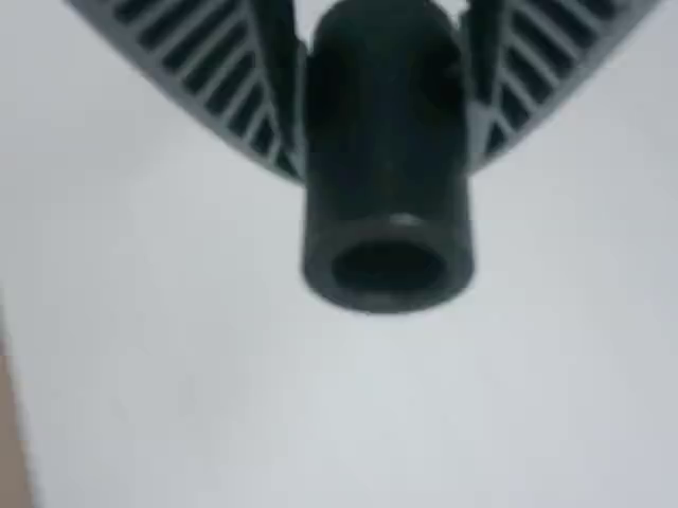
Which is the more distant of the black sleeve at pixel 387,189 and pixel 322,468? Pixel 322,468 lies farther out.
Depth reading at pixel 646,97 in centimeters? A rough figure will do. 23 centimeters from the camera.
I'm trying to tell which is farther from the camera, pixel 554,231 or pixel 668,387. It would be pixel 668,387.
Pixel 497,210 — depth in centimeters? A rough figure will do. Pixel 497,210 sits about 23 centimeters away.
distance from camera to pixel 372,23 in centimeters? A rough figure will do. 12 centimeters, roughly.
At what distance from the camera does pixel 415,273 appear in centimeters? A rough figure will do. Pixel 415,273 sits about 12 centimeters away.
